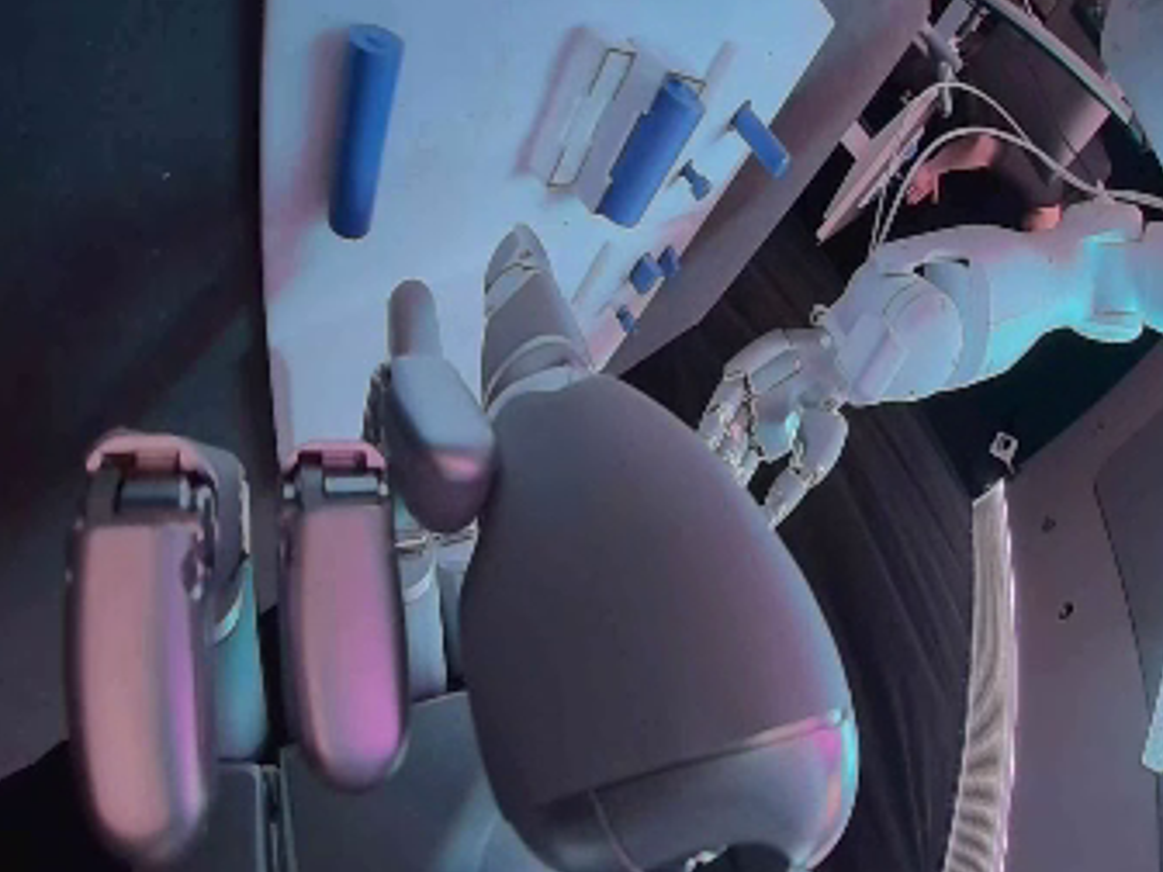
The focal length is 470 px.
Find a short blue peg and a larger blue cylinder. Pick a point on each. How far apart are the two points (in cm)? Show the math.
Short blue peg: at (361, 126), depth ≈ 10.4 cm
Larger blue cylinder: at (652, 150), depth ≈ 18.3 cm
Offset across the image ≈ 10.2 cm
Depth offset = 18.3 − 10.4 = 7.9 cm
Distance = √(offset across the image² + depth offset²) = √(10.2² + 7.9²) = 12.9 cm
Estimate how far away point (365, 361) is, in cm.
21.0
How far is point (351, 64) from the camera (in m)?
0.094
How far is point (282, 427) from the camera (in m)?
0.198
